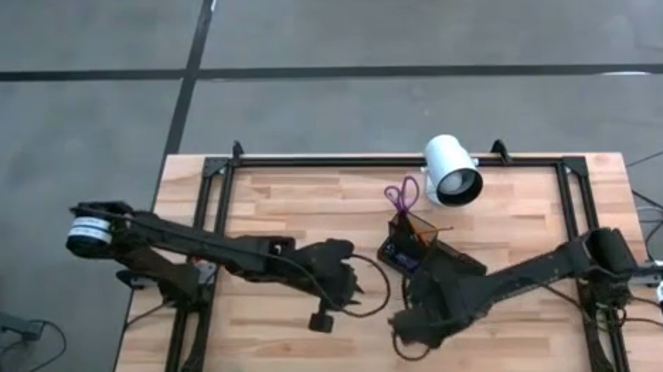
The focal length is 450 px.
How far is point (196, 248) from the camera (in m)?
0.71
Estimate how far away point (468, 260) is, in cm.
84.3
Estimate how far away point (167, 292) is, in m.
0.89
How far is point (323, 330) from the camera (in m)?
0.84
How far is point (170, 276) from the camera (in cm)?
87.1
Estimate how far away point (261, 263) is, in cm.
75.9
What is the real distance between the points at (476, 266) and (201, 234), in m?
0.48
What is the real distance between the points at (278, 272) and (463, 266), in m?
0.34
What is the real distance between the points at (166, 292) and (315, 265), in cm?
34.7
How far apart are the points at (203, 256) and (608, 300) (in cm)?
75.8
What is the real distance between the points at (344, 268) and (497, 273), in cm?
28.8
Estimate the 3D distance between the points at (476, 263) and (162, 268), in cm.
59.0
